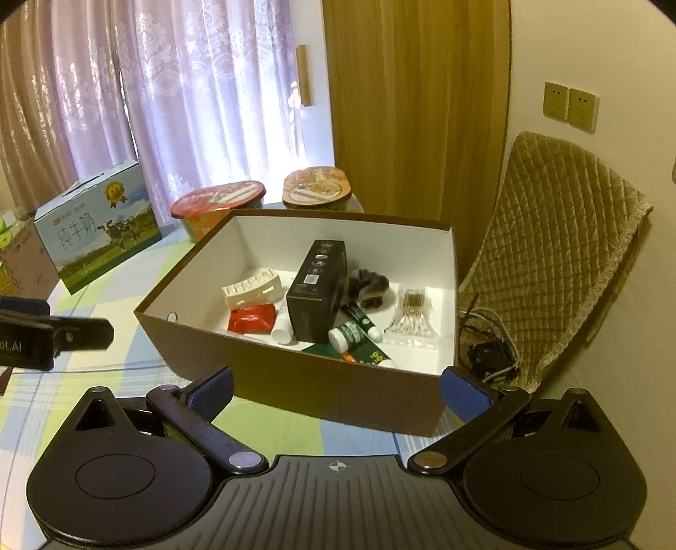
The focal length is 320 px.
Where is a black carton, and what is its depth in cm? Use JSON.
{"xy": [317, 287], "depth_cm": 36.7}
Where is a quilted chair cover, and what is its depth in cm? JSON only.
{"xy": [566, 216], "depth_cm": 52.5}
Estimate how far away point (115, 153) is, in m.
1.155
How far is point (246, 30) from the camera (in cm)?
97.2
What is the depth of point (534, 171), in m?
0.595
